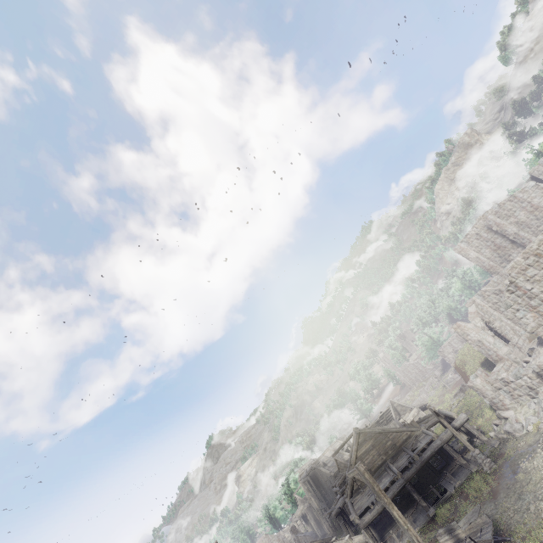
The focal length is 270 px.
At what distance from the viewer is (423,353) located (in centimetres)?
6362

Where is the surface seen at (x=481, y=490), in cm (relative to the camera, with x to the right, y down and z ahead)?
(1309, 1367, 1692)

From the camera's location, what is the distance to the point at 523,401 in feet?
65.6

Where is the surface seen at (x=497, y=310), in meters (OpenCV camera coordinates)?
(23.51, 4.01, 28.23)

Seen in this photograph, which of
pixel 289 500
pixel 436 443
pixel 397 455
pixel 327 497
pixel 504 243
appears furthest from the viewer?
pixel 289 500

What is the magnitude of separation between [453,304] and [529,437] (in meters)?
64.0

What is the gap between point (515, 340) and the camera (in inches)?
1029

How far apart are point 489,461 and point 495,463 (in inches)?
26.5

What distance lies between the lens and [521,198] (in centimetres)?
3150

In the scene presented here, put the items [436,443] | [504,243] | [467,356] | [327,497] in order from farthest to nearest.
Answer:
[327,497] → [504,243] → [467,356] → [436,443]

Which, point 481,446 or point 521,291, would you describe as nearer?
point 521,291

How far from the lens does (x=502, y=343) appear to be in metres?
25.4

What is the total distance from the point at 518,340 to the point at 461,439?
45.1 ft

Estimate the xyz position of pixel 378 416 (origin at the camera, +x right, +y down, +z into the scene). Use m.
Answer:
(18.78, 25.31, 47.50)

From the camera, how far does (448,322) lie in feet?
245

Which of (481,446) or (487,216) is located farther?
(487,216)

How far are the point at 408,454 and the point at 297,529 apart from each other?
42.5m

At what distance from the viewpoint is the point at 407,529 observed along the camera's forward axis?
10711mm

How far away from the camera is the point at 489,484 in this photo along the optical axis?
1680cm

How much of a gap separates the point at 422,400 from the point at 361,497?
153ft

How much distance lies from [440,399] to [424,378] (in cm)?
2889

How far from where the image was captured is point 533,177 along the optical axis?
3691 cm

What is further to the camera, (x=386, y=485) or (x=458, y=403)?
(x=458, y=403)
